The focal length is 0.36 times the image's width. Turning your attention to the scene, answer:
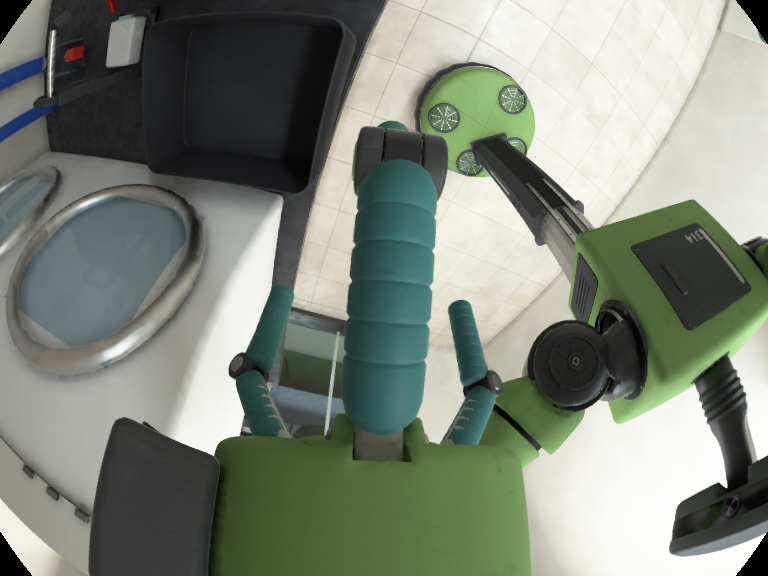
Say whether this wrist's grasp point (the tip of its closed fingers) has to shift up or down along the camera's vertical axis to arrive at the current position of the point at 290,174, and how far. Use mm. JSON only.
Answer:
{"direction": "up", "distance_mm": 203}

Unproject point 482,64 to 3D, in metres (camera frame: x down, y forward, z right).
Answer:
(-0.978, 0.863, 0.431)

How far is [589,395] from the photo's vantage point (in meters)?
0.19

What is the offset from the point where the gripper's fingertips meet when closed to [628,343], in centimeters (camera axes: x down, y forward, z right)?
(6.8, 5.6, 24.0)

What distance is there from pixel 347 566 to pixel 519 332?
2515mm

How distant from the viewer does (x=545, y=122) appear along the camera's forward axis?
111.8 centimetres

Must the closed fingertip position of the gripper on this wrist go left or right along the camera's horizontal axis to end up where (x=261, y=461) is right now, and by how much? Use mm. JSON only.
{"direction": "left", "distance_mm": 16}

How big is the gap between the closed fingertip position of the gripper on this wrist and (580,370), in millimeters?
220

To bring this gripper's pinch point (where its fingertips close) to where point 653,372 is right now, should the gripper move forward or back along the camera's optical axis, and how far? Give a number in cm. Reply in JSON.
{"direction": "forward", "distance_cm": 2.8}

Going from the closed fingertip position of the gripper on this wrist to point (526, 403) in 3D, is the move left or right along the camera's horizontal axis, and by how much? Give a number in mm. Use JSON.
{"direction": "right", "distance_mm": 138}

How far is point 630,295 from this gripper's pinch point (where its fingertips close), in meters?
0.28

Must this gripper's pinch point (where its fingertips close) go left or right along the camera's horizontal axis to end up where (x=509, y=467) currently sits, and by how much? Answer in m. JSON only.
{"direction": "right", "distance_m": 0.028}

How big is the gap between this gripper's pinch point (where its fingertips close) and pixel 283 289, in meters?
0.05

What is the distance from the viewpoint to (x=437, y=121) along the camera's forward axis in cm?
98.7

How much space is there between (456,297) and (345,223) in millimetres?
1051

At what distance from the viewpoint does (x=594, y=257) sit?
26.2 cm

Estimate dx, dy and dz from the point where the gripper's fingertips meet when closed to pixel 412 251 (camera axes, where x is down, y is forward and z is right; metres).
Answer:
(0.009, -0.091, 0.008)

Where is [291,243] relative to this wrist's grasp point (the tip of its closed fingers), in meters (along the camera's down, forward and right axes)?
(-0.102, 0.550, -0.237)

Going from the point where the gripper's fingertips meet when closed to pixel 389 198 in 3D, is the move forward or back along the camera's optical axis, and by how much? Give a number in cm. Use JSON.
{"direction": "back", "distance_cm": 9.0}

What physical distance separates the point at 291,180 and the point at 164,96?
341 millimetres
